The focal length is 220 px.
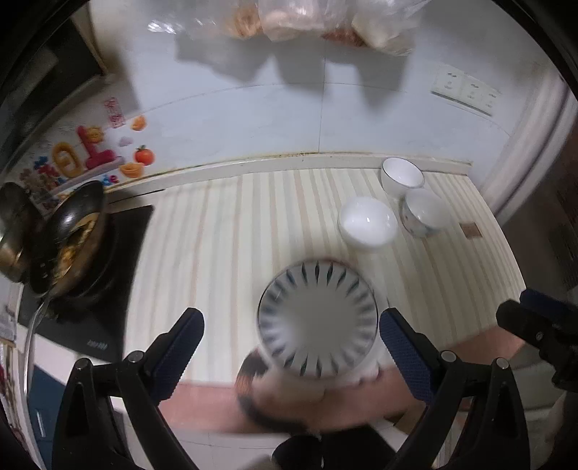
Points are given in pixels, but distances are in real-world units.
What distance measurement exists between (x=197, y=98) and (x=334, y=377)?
569 mm

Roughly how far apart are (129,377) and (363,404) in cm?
37.7

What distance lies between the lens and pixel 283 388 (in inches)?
12.13

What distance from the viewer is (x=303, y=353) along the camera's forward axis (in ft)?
1.03

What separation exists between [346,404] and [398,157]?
615 mm

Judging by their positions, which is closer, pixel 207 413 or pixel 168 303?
pixel 207 413

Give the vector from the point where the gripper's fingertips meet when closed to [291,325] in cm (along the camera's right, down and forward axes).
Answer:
(0.3, 9.5, 20.9)

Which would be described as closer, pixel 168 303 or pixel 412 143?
pixel 168 303

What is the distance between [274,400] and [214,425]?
0.392ft

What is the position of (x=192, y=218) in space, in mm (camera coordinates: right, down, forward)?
(-230, -59, 485)

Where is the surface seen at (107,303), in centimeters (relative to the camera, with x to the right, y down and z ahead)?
(-42.0, 13.7, 36.8)

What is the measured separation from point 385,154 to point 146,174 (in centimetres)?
67.2

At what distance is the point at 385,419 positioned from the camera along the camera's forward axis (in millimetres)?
269

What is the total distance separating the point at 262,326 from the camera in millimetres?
323

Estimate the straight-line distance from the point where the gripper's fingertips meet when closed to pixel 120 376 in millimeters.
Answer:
101

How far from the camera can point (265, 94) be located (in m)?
0.38

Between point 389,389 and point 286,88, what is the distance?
60.4cm

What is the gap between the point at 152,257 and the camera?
43.6 centimetres

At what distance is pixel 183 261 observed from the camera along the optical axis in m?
0.43

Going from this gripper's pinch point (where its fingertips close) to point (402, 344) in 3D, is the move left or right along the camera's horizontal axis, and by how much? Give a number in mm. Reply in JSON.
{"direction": "right", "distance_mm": 50}

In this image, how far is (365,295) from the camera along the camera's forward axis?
34.5 cm

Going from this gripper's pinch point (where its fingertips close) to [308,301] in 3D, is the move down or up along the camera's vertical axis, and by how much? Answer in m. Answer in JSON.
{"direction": "down", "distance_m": 0.061}

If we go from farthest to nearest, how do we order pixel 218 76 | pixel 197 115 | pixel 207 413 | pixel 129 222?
pixel 129 222 → pixel 197 115 → pixel 218 76 → pixel 207 413

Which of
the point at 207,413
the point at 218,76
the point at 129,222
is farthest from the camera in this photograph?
the point at 129,222

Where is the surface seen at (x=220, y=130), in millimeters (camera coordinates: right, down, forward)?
(-159, -261, 445)

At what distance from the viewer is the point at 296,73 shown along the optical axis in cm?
34.2
